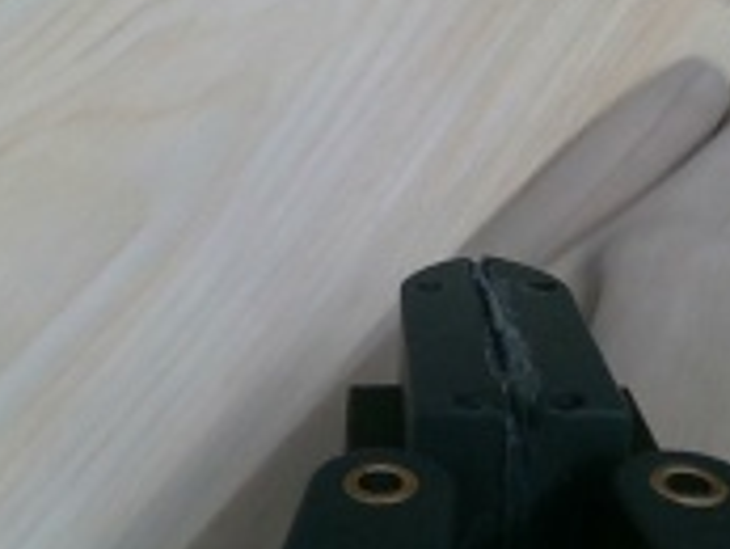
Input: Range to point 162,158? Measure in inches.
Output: That's 6.2 in.
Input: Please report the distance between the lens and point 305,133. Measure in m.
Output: 0.160 m from the camera.
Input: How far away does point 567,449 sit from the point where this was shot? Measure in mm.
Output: Around 79 mm.
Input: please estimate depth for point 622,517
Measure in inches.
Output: Roughly 2.7 in from the viewpoint.
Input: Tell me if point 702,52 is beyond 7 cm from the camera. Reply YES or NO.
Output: YES
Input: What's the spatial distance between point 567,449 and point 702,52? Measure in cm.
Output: Close to 11.6 cm.
